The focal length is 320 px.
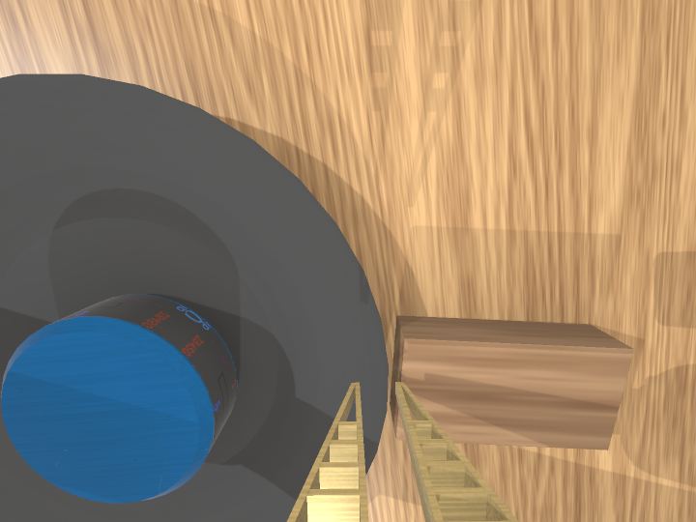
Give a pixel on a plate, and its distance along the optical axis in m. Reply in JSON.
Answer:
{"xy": [200, 246], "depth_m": 0.145}

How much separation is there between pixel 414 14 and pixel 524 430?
177 mm

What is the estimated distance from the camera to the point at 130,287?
150 mm

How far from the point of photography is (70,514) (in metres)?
0.17

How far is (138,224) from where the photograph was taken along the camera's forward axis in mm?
143

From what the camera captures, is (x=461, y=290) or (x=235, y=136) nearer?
(x=235, y=136)

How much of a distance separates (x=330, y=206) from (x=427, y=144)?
0.05 metres

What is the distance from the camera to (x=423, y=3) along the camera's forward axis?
0.415 feet

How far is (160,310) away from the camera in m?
0.14

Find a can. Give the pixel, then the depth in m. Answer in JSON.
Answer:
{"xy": [119, 398], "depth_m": 0.122}

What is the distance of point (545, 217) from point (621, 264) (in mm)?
43

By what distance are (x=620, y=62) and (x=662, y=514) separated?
236 mm

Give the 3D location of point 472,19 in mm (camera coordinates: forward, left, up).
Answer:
(127, -49, 96)

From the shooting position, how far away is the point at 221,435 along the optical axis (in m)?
0.17

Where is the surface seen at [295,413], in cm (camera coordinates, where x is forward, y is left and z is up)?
(15.8, 2.6, -7.5)

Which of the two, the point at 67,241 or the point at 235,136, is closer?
the point at 235,136

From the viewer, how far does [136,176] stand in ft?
0.43

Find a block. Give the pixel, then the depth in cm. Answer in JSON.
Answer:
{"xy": [511, 380], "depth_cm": 13.1}

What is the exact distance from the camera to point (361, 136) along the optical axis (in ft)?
0.45
